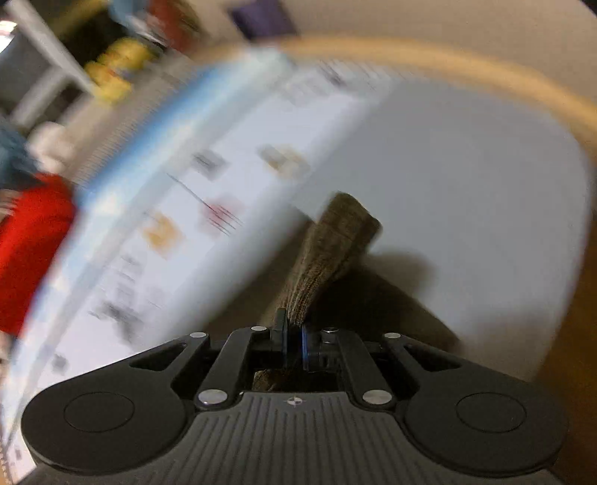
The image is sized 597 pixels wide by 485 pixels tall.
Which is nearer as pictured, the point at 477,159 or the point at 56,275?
the point at 477,159

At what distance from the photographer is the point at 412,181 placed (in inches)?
12.44

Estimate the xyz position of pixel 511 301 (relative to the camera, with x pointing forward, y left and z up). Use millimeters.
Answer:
(202, -203, -49)

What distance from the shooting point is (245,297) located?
33.5 centimetres

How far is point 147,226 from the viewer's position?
0.53 metres

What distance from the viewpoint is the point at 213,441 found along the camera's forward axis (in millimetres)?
43

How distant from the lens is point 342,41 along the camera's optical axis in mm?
526

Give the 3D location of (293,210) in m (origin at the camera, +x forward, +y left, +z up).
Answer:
(0.374, 0.003, 0.052)

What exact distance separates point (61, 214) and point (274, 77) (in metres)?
0.79

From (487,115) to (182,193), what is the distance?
57.3 cm

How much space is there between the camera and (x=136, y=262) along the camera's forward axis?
1.601 feet

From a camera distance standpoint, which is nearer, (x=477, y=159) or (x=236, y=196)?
(x=477, y=159)

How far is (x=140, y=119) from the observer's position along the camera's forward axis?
3.573 feet

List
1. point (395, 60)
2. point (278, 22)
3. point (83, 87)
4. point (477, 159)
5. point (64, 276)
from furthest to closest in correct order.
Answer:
point (83, 87)
point (278, 22)
point (64, 276)
point (395, 60)
point (477, 159)

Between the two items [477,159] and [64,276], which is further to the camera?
[64,276]

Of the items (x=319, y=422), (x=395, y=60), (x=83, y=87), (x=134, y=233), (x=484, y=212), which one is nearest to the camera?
(x=319, y=422)

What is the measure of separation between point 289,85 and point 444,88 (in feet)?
1.19

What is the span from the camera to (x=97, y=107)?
1.33 metres

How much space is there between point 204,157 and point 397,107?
40.6 centimetres

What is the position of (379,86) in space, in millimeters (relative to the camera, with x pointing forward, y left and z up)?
(445, -158, 306)

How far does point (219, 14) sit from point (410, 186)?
4.279 ft

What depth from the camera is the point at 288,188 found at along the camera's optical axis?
40.2cm

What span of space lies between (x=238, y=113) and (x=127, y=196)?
1.230ft
